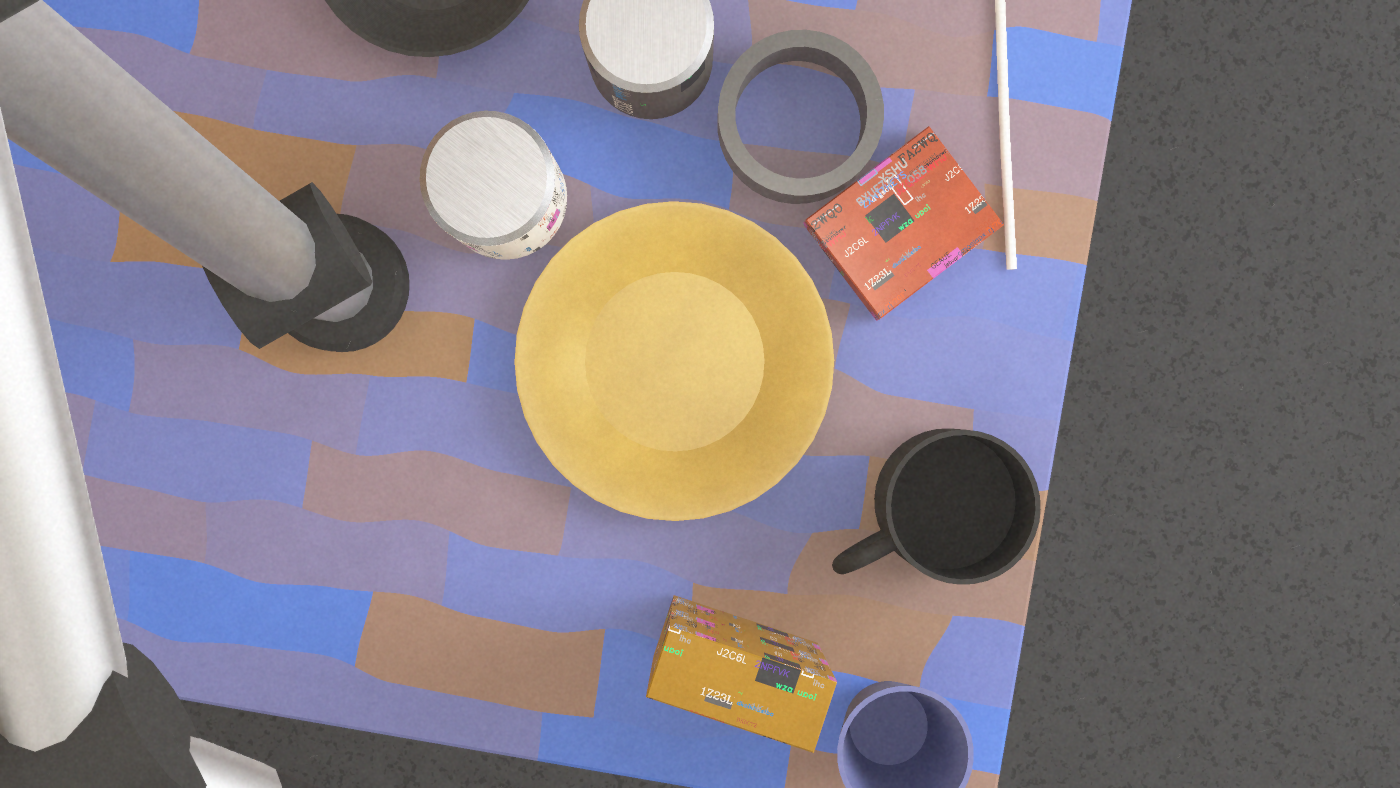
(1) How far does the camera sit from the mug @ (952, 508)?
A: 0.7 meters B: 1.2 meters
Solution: B
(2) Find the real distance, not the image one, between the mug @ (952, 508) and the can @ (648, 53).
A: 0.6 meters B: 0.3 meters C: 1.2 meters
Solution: B
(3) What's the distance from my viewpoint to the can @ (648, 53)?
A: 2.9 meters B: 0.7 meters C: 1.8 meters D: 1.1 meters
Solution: D
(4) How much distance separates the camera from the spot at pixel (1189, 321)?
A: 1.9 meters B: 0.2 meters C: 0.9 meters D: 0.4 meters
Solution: A
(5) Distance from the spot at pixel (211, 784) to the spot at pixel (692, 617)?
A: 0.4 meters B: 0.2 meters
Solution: A
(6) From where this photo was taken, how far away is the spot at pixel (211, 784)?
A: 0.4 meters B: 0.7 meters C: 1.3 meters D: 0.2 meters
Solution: B
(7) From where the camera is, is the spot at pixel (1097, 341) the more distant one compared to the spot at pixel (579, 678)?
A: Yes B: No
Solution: A
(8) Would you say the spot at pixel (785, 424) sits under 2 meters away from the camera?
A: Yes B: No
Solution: A
